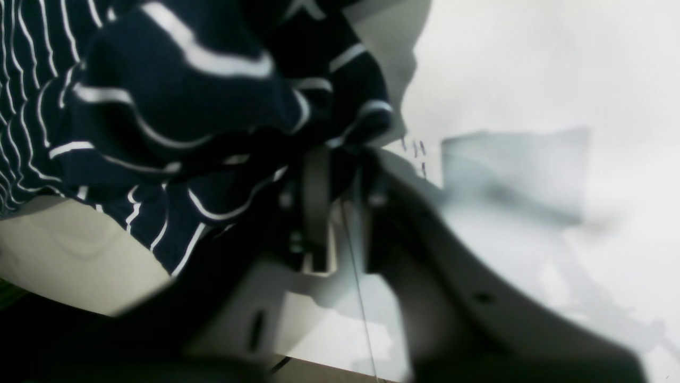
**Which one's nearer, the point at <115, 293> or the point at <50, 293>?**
point at <115, 293>

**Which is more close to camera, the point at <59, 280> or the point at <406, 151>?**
point at <406, 151>

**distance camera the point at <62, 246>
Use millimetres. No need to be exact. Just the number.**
282

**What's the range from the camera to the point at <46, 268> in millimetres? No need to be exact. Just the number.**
315

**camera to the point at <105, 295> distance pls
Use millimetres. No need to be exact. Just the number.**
275

